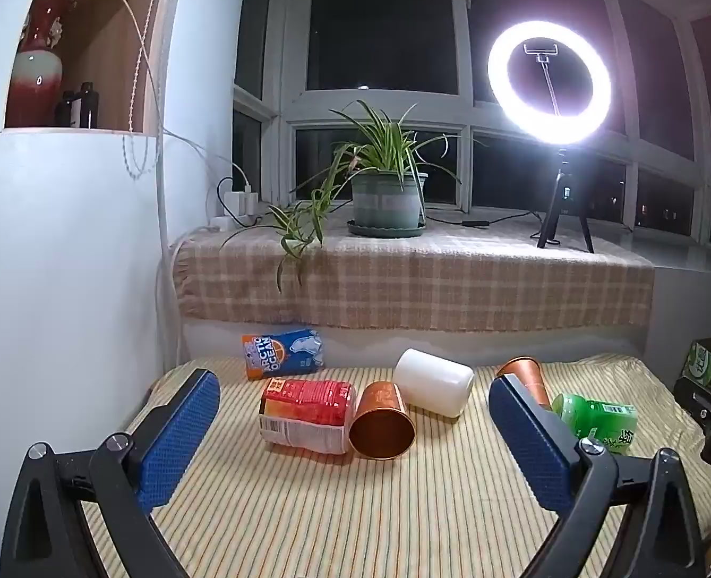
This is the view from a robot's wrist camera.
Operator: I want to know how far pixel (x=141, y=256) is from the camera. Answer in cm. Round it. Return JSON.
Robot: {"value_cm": 44}
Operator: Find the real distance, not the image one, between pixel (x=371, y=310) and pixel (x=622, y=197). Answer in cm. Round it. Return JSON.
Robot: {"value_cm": 148}
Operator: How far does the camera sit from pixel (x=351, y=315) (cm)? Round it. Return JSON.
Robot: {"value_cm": 52}
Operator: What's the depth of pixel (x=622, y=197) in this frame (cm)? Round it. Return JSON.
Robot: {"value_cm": 114}
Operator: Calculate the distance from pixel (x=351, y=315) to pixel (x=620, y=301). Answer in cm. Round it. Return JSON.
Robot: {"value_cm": 52}
